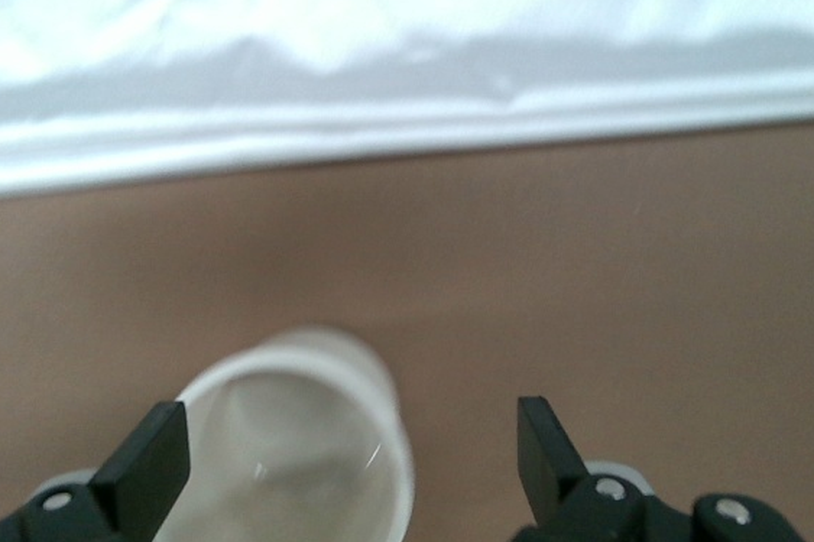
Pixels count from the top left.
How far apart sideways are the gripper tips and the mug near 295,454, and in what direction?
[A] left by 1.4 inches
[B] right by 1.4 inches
A
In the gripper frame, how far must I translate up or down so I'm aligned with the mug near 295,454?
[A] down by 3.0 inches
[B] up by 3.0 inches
A
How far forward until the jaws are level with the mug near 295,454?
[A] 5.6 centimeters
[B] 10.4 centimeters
B
